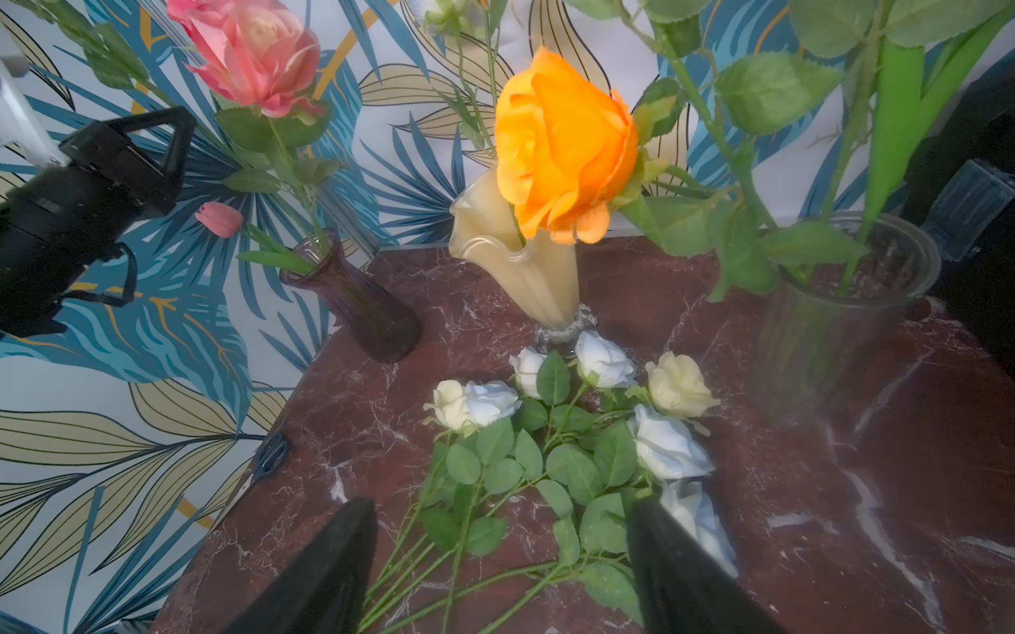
Facing the camera, which way do I nudge the dark purple vase at (x=382, y=322) so it gets nearer the green stem at (x=547, y=579), my left or right? Format: JSON Answer: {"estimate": "left"}
Which way would a fan aimed from the dark purple vase at (x=382, y=322) at the orange rose at (x=565, y=130) push the air, right or left as seen by the camera? Format: JSON Answer: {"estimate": "right"}
The gripper is over the orange rose at (x=565, y=130) and must go to the pink bud at (x=217, y=214). Which way across the image should it move, left or right? Format: JSON Answer: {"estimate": "left"}
If the arm drove the camera straight at either of the orange rose at (x=565, y=130) or the dark purple vase at (x=382, y=322) at the same speed, which would leave more time to stop before impact? Format: JSON Answer: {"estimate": "the dark purple vase"}
Which half of the picture would contain the pink bud at (x=217, y=214), right or left, after a flip that keeps the left and right edges where they are? Format: JSON Answer: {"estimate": "left"}
If the camera's view of one object were obstructed by the other after lining them up, which would be doing the obstructing, the orange rose at (x=565, y=130) or the pink bud at (x=217, y=214)? Format: JSON Answer: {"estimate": "the orange rose"}
